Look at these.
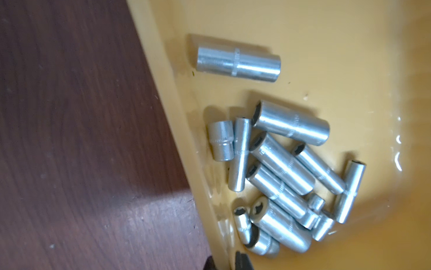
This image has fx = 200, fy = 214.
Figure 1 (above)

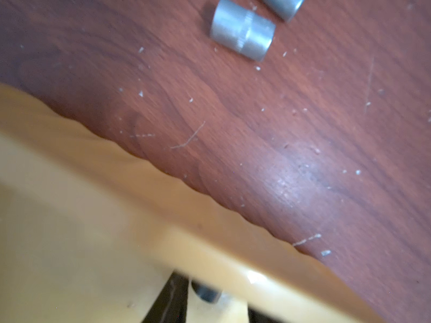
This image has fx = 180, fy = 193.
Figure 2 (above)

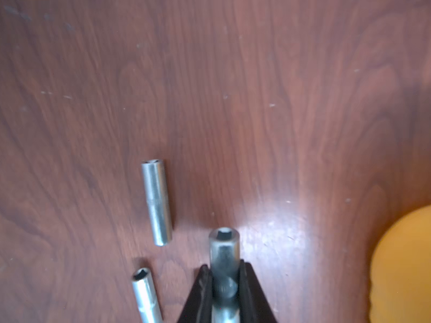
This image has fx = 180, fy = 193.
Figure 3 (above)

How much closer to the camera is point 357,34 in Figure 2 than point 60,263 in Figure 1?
0.046 metres.

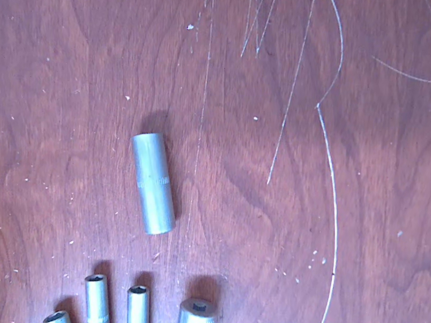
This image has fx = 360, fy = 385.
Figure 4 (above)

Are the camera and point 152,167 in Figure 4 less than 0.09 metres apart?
No.

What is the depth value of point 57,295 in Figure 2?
Roughly 0.099 metres.

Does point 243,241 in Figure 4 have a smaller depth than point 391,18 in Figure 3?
No.

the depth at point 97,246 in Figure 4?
Roughly 0.193 metres.

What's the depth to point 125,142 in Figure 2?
Roughly 0.090 metres.

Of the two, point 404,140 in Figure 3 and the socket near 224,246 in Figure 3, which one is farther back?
Point 404,140 in Figure 3.

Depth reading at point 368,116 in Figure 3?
Roughly 0.100 metres.

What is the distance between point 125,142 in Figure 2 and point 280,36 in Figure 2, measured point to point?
Roughly 0.088 metres.

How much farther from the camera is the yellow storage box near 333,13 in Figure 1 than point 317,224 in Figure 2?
0.029 metres.

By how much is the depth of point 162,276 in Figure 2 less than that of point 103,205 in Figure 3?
0.022 metres.

